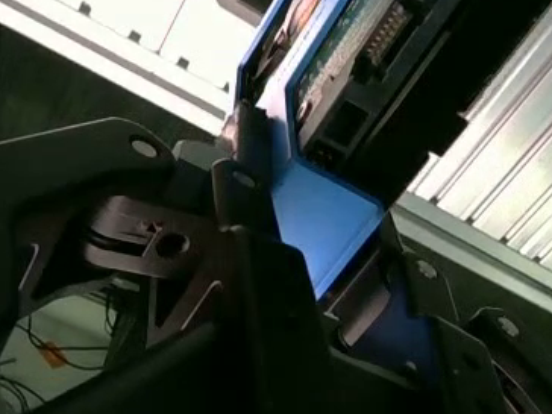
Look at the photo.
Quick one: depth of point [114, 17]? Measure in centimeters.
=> About 43.6cm.
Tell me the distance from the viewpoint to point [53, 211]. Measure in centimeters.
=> It's 8.9cm away.
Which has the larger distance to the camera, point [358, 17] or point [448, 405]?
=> Point [358, 17] is further.
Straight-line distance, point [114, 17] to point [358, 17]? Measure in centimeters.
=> My estimate is 34.3cm.
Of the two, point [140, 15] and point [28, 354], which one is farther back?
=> That would be point [28, 354].
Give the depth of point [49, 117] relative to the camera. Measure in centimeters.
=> 132.4cm, roughly.
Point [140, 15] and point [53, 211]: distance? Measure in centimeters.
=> Approximately 38.0cm.
